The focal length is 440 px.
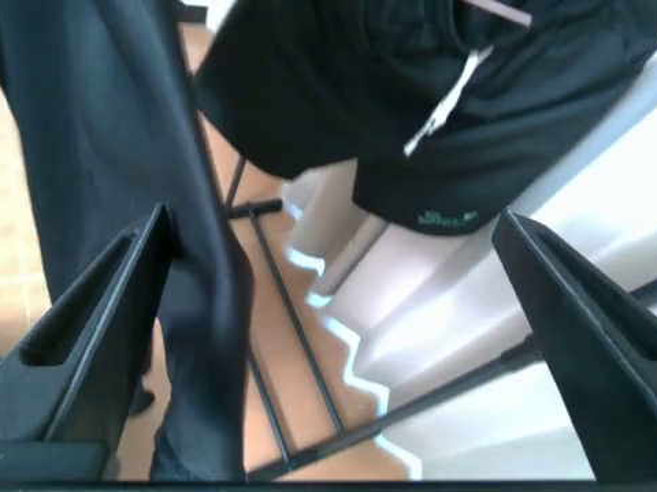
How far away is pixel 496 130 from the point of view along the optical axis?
0.57 m

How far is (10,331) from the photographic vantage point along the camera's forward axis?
3.182 ft

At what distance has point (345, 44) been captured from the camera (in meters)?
0.53

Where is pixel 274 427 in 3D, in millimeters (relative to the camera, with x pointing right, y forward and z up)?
(-133, 1080, -447)

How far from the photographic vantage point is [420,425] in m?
1.11

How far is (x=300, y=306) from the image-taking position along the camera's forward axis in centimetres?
126.9

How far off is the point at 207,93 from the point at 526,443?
852mm

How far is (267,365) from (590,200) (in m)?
0.83

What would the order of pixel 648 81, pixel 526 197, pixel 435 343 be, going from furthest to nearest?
pixel 435 343 → pixel 526 197 → pixel 648 81

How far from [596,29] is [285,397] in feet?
3.20

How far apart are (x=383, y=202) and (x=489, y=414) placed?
50.6cm

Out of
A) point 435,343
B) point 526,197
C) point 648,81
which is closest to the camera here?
point 648,81

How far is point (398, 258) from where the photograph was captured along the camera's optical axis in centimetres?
96.5

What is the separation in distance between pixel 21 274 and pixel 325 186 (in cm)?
78.3

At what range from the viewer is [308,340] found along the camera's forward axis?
122.6 centimetres

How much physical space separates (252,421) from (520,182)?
812 millimetres

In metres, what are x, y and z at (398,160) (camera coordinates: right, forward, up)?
(0.102, 0.645, 0.123)

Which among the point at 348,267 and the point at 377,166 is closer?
the point at 377,166

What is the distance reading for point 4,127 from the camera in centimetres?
123.1

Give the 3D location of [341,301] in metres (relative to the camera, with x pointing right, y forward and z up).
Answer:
(0.035, 1.198, -0.150)

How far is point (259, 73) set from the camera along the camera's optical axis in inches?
24.77

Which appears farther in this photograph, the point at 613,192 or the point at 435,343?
the point at 435,343

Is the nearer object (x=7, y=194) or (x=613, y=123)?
(x=613, y=123)
